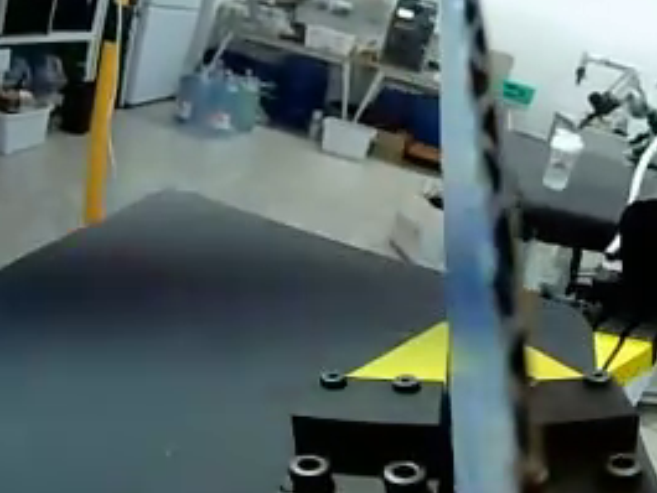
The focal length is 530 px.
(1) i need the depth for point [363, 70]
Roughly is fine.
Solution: It's about 4.3 meters away.
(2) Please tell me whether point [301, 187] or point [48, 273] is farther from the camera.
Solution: That's point [301, 187].
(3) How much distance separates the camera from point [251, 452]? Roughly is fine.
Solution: I'd say 0.4 meters.
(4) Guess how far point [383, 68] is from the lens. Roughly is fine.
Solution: I'd say 4.1 meters.
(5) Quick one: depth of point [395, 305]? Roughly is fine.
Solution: The camera is 0.6 meters from point [395, 305].
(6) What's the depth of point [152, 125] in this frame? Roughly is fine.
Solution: 3.7 meters or so.
